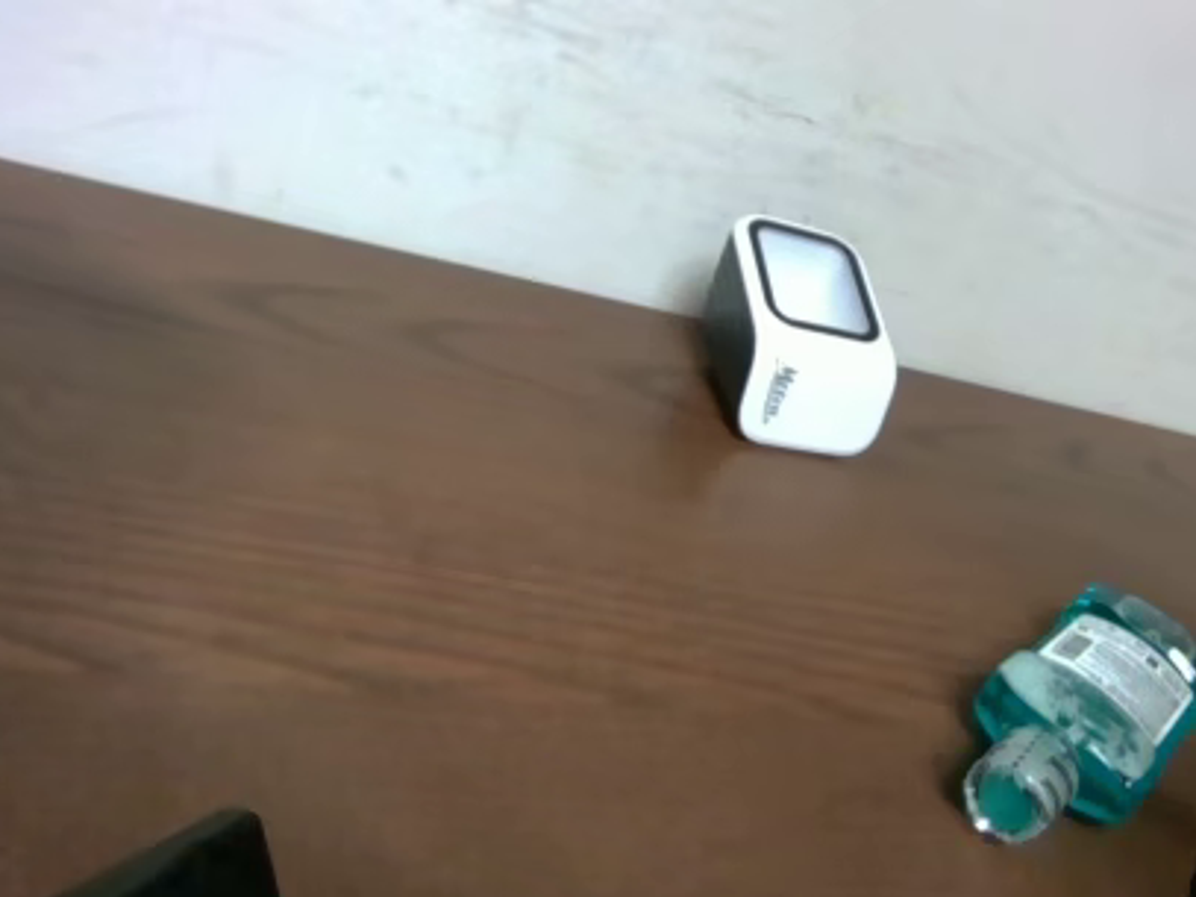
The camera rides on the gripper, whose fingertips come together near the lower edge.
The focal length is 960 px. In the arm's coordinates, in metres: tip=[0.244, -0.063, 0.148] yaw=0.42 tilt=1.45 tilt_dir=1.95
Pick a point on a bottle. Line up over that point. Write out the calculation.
Bottle: pixel (1094, 701)
Where the gripper would land: below the image
Error right in the image ≈ 0.192 m
Error up in the image ≈ 0.209 m
Image right, in the arm's axes = (cos(yaw), sin(yaw)) = (cos(0.42), sin(0.42)) = (0.913, 0.408)
Image up, in the arm's axes = (-sin(yaw), cos(yaw)) = (-0.408, 0.913)
Move = error right * image right + error up * image up = 0.192 * (0.913, 0.408) + 0.209 * (-0.408, 0.913) = (0.090, 0.269) m
Target = tip + move = (0.244, -0.063) + (0.090, 0.269) = (0.334, 0.206) m
Length of the move = sqrt(0.090^2 + 0.269^2) = 0.284 m
Lined up already (within 0.02 m)? 0.284 >= 0.02, so no
